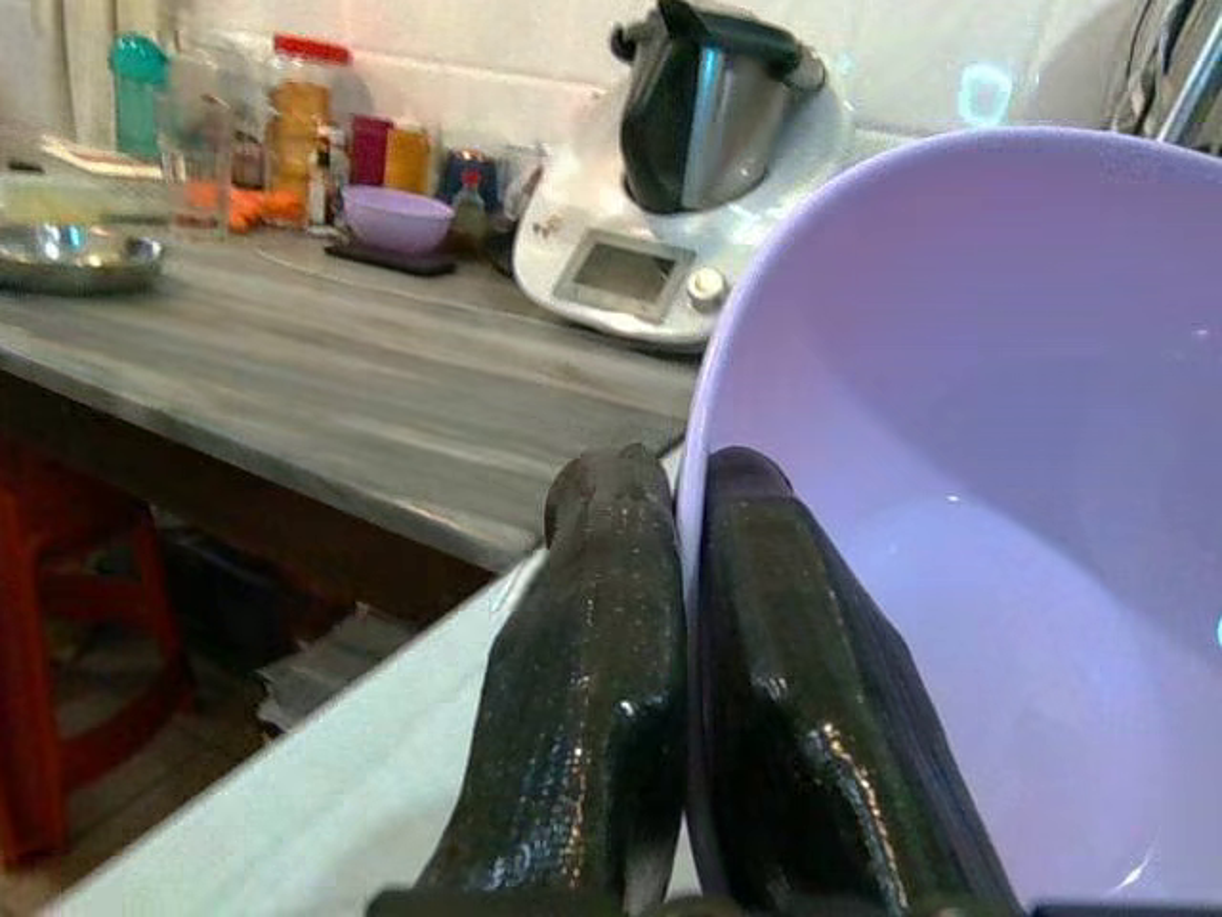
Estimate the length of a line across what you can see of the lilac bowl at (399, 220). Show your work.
True span ≈ 12.8 cm
Edge pixels: (344, 210), (447, 230)
Span in the image = √((447 - 344)² + (230 - 210)²) = 105 px
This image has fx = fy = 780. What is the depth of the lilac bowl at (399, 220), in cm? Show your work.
Depth = focal length × true span / span in the image = 780 × 12.8 / 105 = 95.1 cm
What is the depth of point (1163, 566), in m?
0.14
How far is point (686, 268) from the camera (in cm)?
72.8
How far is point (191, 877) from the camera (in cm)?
17.6
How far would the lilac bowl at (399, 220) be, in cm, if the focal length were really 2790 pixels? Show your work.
Depth = focal length × true span / span in the image = 2790 × 12.8 / 105 = 340.1 cm
